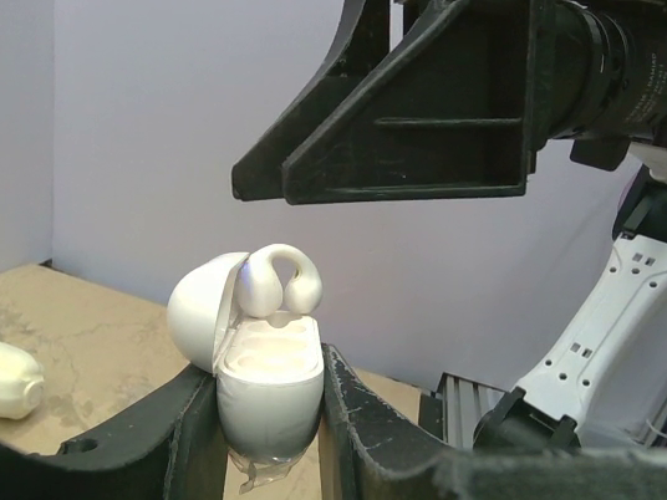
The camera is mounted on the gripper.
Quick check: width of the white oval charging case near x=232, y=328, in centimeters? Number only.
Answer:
3.2
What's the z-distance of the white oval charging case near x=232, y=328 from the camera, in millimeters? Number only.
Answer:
121
